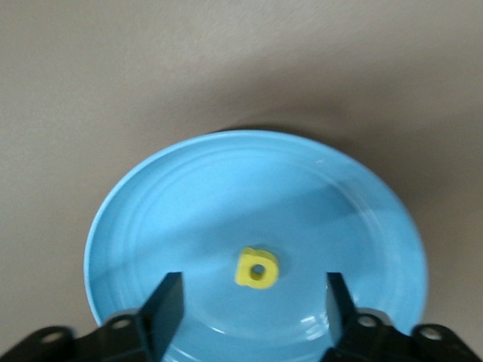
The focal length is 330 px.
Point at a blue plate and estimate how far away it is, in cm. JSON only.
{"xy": [215, 195], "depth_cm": 19.3}
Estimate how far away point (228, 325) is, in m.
0.223
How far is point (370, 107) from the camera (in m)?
0.181
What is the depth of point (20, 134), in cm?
19.4
